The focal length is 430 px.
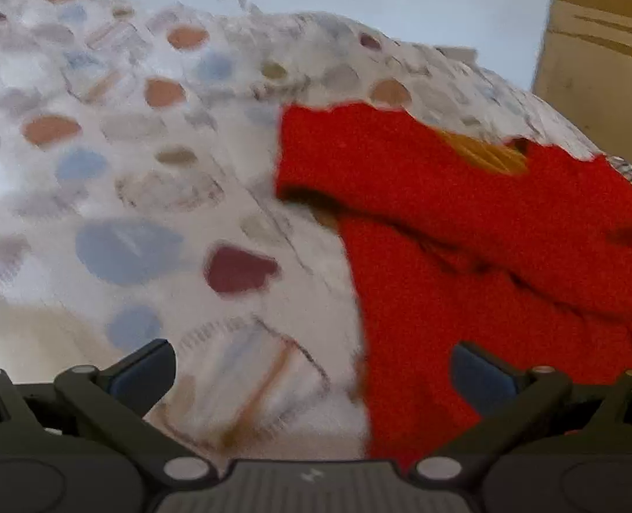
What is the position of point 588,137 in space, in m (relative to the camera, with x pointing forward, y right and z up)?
(1.132, 0.867, 0.370)

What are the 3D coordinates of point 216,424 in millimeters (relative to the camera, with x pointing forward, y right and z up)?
(176, -43, -74)

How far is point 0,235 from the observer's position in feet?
0.792

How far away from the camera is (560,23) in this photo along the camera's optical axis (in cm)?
121.5

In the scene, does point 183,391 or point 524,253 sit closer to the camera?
point 183,391

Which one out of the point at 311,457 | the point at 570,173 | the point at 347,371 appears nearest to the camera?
the point at 311,457

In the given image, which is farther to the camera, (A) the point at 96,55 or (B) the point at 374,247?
(A) the point at 96,55

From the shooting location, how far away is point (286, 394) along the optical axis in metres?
0.193

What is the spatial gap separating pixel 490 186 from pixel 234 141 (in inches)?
9.80

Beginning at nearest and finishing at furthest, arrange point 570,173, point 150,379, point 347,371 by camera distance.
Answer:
point 150,379 → point 347,371 → point 570,173

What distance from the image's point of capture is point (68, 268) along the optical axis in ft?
0.748

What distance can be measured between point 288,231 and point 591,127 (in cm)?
127.3

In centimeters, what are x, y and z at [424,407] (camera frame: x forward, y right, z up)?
(17.8, 4.8, -6.7)

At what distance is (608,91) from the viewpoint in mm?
1021

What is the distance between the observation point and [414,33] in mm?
1344

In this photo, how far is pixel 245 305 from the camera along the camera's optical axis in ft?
0.772

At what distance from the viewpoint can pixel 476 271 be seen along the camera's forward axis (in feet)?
0.869

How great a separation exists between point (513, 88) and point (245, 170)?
1.945 feet

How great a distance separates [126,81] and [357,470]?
506 millimetres

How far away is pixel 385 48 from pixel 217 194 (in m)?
0.481

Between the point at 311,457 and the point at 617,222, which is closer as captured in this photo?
the point at 311,457

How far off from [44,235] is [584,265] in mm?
372

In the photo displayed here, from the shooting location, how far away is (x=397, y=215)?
11.32 inches
